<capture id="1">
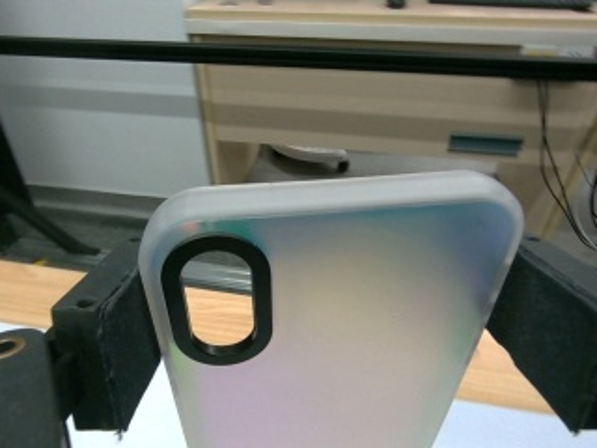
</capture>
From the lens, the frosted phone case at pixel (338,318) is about 8.0 cm away.
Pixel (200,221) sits 6.6 cm from the camera.
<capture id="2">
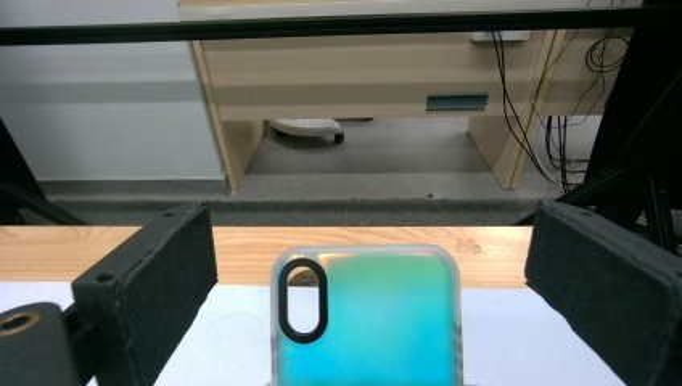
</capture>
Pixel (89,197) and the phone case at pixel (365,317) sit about 180.0 cm from each other.
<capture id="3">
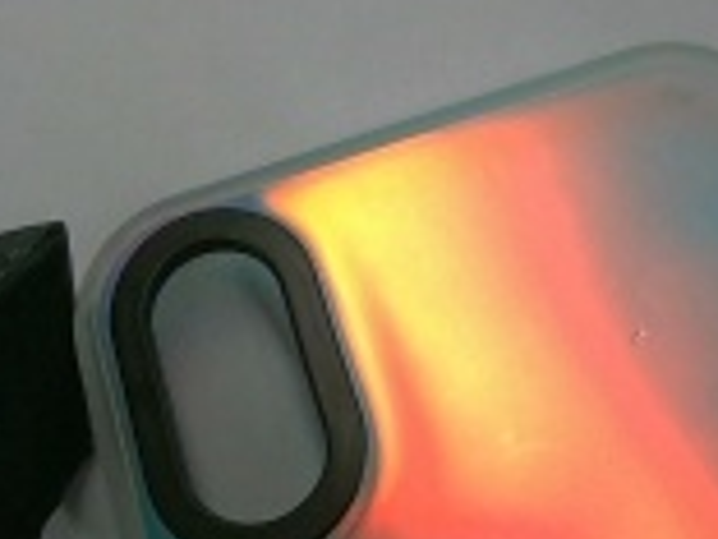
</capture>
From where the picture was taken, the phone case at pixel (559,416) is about 10.0 cm away.
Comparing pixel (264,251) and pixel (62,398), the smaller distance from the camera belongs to pixel (62,398).
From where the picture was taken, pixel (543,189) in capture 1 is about 141.2 cm away.
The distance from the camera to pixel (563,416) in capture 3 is 10.0 cm.
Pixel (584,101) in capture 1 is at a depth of 113.2 cm.
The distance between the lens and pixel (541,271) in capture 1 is 7.7 cm.
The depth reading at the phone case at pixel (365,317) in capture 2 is 13.5 cm.
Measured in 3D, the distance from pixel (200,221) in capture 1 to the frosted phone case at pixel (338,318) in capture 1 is 3.4 cm.
